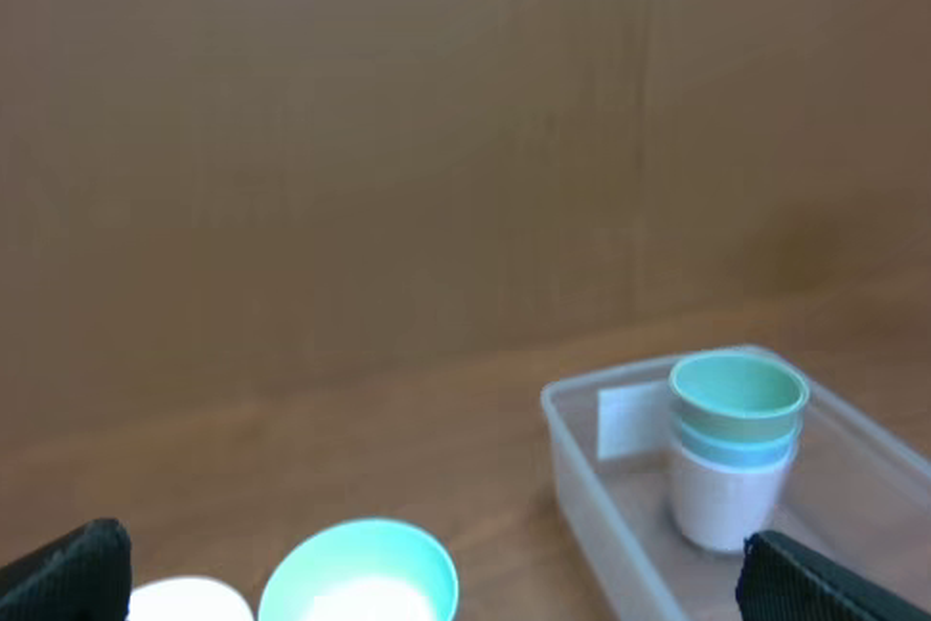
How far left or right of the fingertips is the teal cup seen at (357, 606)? Approximately 55 millimeters left.
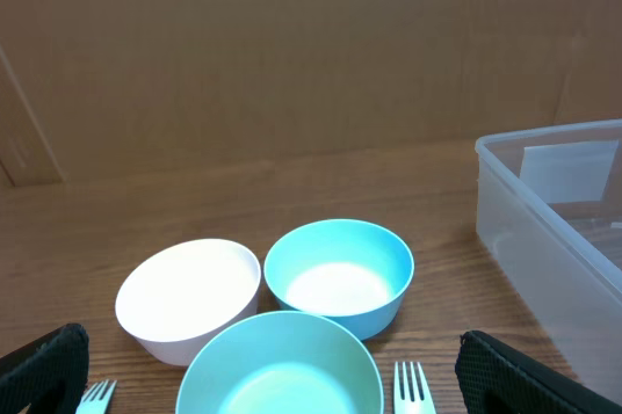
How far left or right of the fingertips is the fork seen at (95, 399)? Approximately 130 millimeters left.
